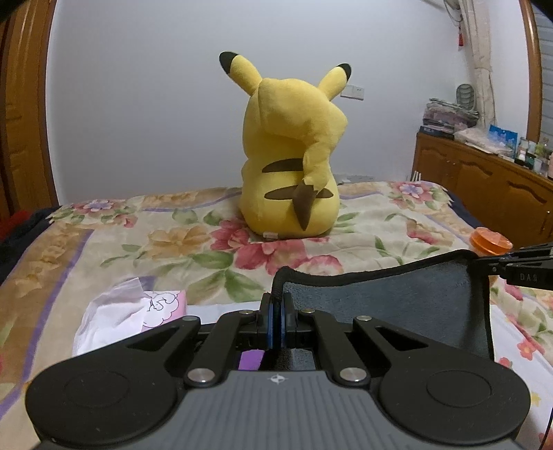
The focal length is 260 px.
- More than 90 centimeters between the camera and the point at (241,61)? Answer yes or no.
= no
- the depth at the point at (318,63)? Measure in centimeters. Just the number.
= 126.4
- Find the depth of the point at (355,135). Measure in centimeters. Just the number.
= 153.8
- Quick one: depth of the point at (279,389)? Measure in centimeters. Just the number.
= 5.5
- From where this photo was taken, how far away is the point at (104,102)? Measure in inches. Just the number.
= 42.1
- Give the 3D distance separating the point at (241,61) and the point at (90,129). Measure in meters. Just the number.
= 1.212
